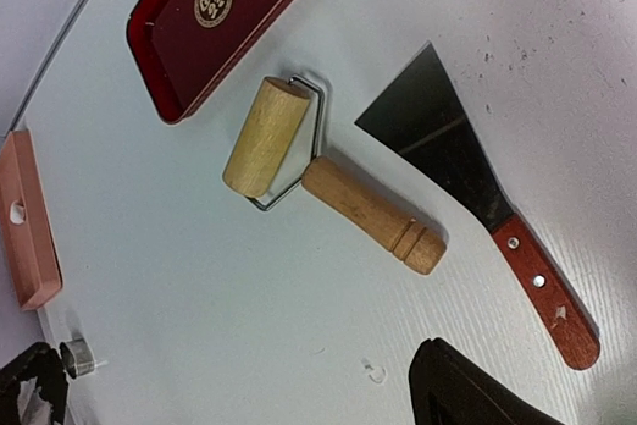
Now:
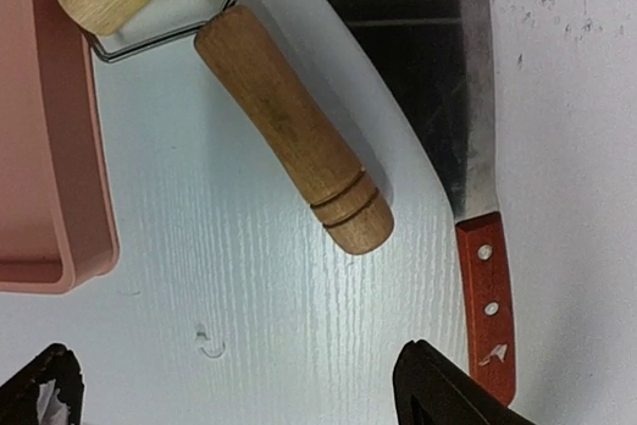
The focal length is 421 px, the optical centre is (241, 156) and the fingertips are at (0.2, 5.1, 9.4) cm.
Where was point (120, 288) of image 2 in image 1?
[310, 351]
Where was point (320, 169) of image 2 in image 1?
[383, 228]
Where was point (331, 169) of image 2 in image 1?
[390, 226]
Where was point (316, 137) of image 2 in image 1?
[376, 212]
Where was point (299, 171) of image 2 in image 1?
[375, 234]
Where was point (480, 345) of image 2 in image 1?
[545, 312]
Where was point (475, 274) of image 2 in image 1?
[513, 260]
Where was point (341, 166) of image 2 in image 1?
[395, 223]
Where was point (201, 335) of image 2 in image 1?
[368, 367]
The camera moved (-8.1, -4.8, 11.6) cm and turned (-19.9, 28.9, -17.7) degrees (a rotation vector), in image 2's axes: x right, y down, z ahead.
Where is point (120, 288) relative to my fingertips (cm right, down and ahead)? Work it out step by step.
Same point in image 1: (310, 351)
Lens distortion: too large to triangulate
Depth by eye ≈ 23.7 cm
Right of the camera ≈ -7.3 cm
Down from the camera ≈ 7.9 cm
Offset = (right, down, depth) - fingertips = (-7.3, 7.9, 23.7) - (0.2, 5.1, 9.4) = (-7.5, 2.8, 14.3) cm
Between the fingers? no
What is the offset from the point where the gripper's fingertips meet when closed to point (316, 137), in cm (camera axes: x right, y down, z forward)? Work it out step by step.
Same point in image 1: (376, 212)
Lens distortion: small
With the camera's turn undone = (376, 212) rotated by (19.9, -28.9, 17.7) degrees = (160, 68)
Shift in x = 160 - 316 = -156 px
Pixels from centre = 160 - 241 = -81 px
Depth = (focal length × move right - pixels from centre × move ahead) / shift = (421 × (-8.1) - (-81) × 11.6) / (-156) = (-3410.1 - (-939.6)) / (-156) = -2470.5 / (-156) = 15.8 cm
Right of the camera = (x - centre x) × depth / focal length = (316 - 241) × 15.8 / 421 = 2.8 cm
Down from the camera = (y - centre y) × depth / focal length = (137 - 156) × 15.8 / 421 = -0.7 cm
Offset = (right, down, depth) - fingertips = (2.8, -0.7, 15.8) - (0.2, 5.1, 9.4) = (2.6, -5.8, 6.4) cm
Between the fingers? no
